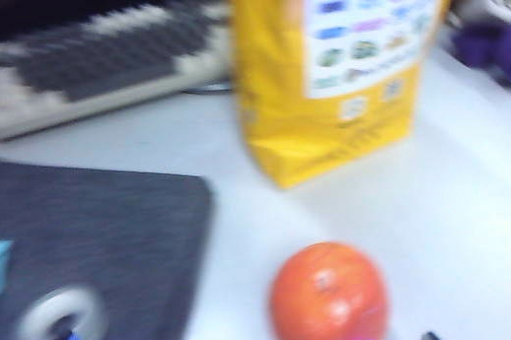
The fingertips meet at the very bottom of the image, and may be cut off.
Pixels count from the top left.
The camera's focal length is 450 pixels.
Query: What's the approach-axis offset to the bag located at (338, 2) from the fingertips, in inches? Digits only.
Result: 9.1
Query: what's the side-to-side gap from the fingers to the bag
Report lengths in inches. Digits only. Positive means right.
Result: 1.5
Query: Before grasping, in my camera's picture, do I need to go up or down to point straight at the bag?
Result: up
